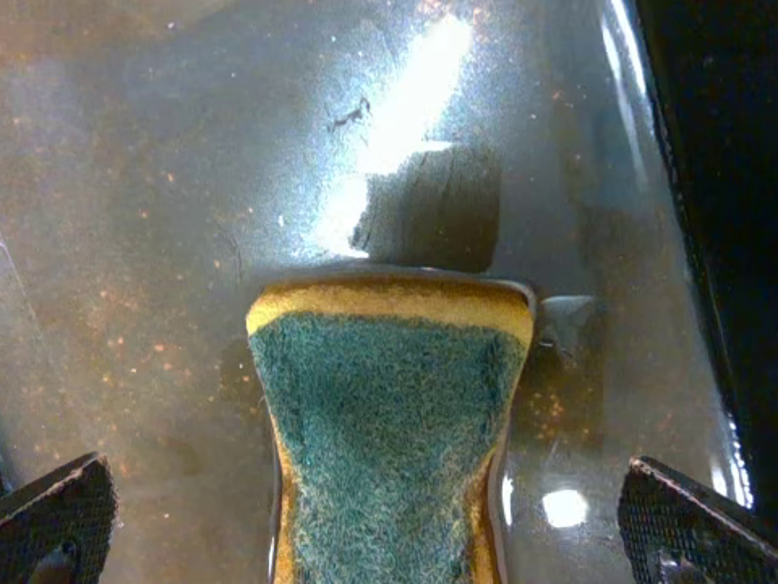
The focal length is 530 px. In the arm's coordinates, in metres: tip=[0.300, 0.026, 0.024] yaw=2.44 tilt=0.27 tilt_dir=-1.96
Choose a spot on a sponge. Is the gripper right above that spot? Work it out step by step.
Sponge: at (394, 404)
Spot straight below the gripper: (368, 453)
Gap right in the picture: about 0.005 m
Gap up in the picture: about 0.011 m
Picture right, in the arm's axes = (cos(yaw), sin(yaw)) = (cos(2.44), sin(2.44)) = (-0.764, 0.645)
Picture up, in the arm's axes = (-sin(yaw), cos(yaw)) = (-0.645, -0.764)
Move = gap right * picture right + gap up * picture up = 0.005 * (-0.764, 0.645) + 0.011 * (-0.645, -0.764) = (-0.011, -0.005) m
Goal = tip + move = (0.300, 0.026) + (-0.011, -0.005) = (0.289, 0.021) m
Distance to move = sqrt((-0.011)^2 + (-0.005)^2) = 0.012 m
Lined up (within 0.02 m)? 0.012 < 0.02, so yes
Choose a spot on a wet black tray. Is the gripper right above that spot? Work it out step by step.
Wet black tray: at (94, 193)
Spot straight below the gripper: (368, 453)
Gap right in the picture: about -0.067 m
Gap up in the picture: about 0.052 m
Picture right, in the arm's axes = (cos(yaw), sin(yaw)) = (cos(2.44), sin(2.44)) = (-0.764, 0.645)
Picture up, in the arm's axes = (-sin(yaw), cos(yaw)) = (-0.645, -0.764)
Move = gap right * picture right + gap up * picture up = -0.067 * (-0.764, 0.645) + 0.052 * (-0.645, -0.764) = (0.018, -0.083) m
Goal = tip + move = (0.300, 0.026) + (0.018, -0.083) = (0.318, -0.057) m
Distance to move = sqrt(0.018^2 + (-0.083)^2) = 0.085 m
Lined up (within 0.02 m)? 0.085 >= 0.02, so no
